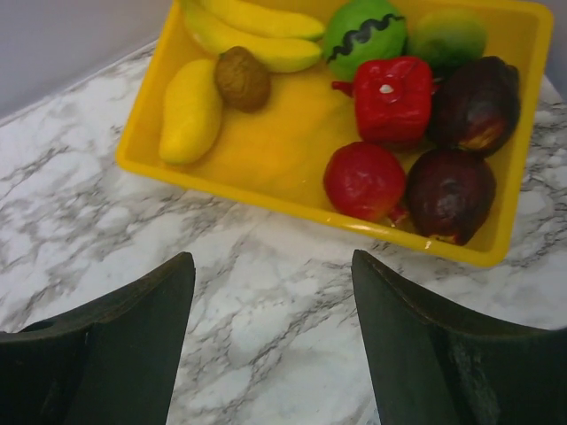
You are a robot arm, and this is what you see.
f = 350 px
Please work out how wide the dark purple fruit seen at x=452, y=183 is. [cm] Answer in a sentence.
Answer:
That'd be about 7.0 centimetres.
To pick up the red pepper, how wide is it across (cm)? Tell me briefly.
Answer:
roughly 6.9 centimetres
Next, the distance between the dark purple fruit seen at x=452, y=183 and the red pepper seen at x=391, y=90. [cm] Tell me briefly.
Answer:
Roughly 9.3 centimetres in a straight line.
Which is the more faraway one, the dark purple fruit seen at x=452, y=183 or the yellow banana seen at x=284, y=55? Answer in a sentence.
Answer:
It's the yellow banana.
